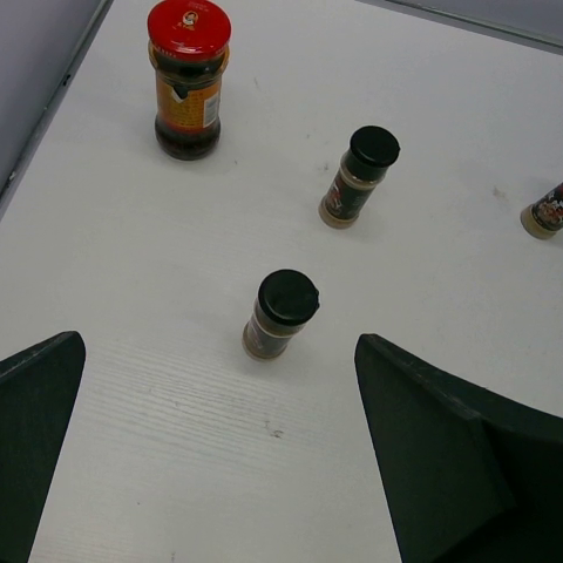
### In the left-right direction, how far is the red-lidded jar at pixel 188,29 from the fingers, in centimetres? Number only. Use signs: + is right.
-3

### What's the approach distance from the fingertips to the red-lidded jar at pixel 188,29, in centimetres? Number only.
30

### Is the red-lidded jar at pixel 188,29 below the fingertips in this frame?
no

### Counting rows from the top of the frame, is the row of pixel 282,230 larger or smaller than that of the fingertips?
smaller

